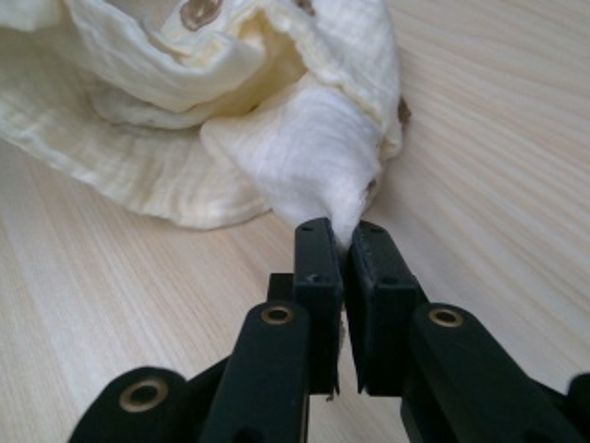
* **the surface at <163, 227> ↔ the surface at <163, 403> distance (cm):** 13
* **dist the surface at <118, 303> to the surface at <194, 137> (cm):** 8
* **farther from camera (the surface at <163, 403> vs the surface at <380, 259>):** surface at <380, 259>
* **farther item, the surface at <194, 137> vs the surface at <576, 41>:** surface at <576, 41>
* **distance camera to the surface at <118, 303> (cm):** 16
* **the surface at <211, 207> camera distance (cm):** 17
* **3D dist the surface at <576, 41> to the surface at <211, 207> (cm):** 21
